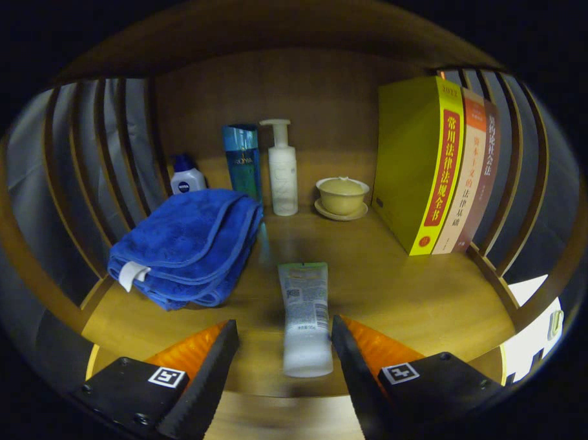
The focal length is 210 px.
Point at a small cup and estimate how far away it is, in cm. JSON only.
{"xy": [344, 192], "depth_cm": 29.7}
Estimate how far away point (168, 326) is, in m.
0.18
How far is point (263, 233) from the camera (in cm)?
32.4
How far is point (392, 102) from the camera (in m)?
0.22
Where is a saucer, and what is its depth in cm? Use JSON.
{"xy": [360, 211], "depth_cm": 33.7}
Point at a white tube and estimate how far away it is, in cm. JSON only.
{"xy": [303, 311], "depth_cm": 16.0}
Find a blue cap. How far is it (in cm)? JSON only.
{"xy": [237, 133], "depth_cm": 25.5}
